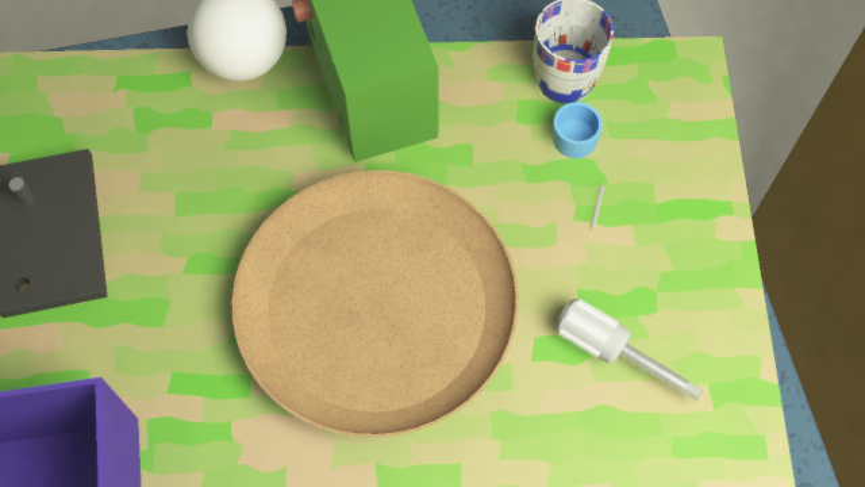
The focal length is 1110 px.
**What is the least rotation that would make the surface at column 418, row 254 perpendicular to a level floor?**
About 90°

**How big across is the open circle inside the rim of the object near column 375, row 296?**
About 175 millimetres

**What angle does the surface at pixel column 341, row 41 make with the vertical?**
About 90°

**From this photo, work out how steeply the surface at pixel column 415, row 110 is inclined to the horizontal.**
About 90°

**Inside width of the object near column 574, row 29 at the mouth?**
About 48 millimetres

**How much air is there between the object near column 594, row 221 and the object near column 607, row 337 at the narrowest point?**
About 57 millimetres

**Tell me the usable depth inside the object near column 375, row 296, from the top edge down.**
About 16 millimetres

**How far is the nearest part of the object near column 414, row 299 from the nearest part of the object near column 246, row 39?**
About 92 millimetres

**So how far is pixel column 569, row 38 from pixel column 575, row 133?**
About 69 millimetres

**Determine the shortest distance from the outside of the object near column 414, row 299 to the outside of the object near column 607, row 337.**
About 25 millimetres

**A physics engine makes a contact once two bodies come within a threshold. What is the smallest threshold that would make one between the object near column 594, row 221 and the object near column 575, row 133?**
About 24 millimetres

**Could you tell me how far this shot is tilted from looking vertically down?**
About 25°

